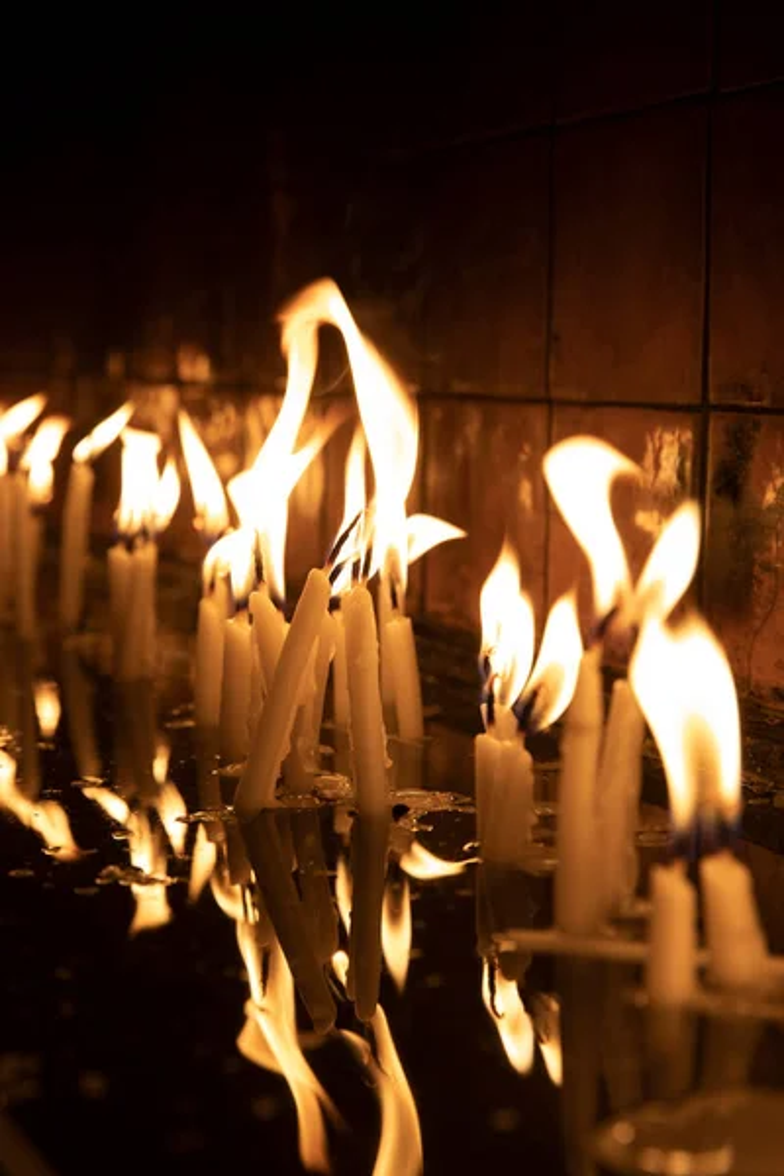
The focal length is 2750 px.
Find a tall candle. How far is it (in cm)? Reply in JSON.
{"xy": [581, 804], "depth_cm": 97.8}
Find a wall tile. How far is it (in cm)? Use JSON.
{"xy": [630, 257], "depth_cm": 139.7}
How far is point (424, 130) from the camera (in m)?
1.590
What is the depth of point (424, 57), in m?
1.585
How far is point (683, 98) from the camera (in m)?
1.346
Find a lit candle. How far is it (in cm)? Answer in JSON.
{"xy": [283, 700], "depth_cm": 110.1}
